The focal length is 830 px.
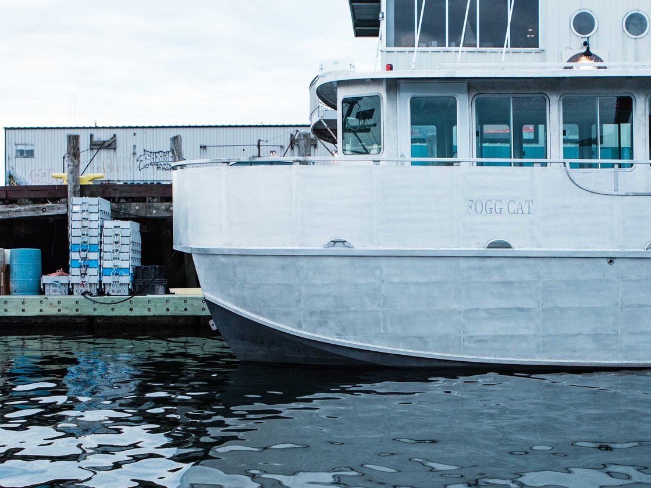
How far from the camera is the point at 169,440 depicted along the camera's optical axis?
6842mm

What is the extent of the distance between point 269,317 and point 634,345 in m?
4.08

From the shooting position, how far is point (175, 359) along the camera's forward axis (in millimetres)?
11544

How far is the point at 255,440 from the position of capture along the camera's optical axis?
6665 millimetres

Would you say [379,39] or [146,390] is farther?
[379,39]

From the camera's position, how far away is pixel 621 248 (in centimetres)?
895

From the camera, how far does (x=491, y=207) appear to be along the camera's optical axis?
917 cm

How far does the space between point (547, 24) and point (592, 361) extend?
5.87 m

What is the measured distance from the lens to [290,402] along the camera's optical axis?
26.3 feet

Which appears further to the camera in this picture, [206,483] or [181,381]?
[181,381]

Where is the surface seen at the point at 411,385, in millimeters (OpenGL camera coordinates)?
(893, -1454, -8492)

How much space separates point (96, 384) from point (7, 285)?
8.45m

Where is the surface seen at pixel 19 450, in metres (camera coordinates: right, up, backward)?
(-2.31, -1.58, -6.69)

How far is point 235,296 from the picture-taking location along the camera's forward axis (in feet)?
31.6

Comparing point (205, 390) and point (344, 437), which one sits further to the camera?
point (205, 390)

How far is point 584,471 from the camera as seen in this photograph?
5.35 m

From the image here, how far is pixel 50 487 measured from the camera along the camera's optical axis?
18.4 feet

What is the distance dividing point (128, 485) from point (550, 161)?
223 inches

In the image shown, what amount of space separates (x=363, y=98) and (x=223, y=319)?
3.14m

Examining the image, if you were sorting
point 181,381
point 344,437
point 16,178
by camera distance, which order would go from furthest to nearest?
point 16,178 → point 181,381 → point 344,437

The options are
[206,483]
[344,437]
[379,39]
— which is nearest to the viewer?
[206,483]

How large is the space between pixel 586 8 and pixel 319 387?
7629 millimetres

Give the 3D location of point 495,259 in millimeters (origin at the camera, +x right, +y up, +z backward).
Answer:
(1875, -166, -9026)
